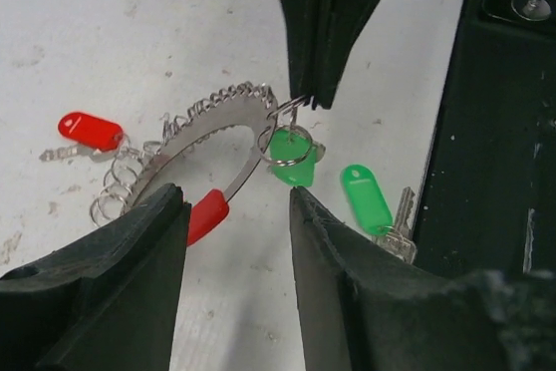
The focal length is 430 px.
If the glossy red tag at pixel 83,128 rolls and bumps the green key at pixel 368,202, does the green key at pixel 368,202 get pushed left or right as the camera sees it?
right
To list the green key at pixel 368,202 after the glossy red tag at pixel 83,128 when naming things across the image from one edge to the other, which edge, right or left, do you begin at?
left
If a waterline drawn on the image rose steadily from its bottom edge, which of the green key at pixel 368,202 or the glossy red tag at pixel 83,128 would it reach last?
the glossy red tag
